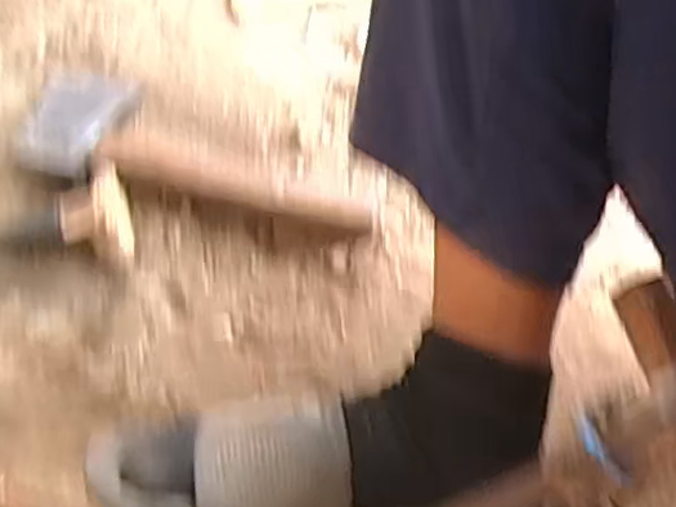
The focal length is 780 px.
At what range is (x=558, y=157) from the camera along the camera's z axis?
0.361 m

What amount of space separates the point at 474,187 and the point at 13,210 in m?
0.350

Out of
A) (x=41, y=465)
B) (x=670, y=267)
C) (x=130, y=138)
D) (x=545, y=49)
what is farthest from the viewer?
(x=130, y=138)

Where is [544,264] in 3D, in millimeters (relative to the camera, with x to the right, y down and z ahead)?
(100, 5, 381)

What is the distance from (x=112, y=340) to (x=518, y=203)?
0.297 meters

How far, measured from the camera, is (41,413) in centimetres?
51.2

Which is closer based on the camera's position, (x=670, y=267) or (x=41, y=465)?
(x=670, y=267)

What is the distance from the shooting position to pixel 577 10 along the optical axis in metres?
0.328

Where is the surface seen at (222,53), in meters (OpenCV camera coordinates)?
(-0.092, -0.159, 0.617)

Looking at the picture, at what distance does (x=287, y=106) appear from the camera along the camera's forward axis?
23.60 inches

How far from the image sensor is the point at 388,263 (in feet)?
1.794

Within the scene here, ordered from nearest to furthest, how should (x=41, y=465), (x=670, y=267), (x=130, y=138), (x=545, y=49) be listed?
(x=545, y=49) → (x=670, y=267) → (x=41, y=465) → (x=130, y=138)

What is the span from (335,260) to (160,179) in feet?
0.452

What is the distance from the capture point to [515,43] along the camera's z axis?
341 millimetres

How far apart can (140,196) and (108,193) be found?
0.022m

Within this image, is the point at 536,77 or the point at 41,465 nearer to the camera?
the point at 536,77

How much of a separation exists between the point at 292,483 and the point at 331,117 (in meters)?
0.295

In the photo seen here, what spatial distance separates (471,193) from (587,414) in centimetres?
15.1

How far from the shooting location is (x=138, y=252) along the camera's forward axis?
21.36 inches

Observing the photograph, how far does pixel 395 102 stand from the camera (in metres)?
0.408

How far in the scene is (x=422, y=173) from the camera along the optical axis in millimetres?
395

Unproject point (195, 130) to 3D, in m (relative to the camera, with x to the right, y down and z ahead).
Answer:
(-0.108, -0.093, 0.588)
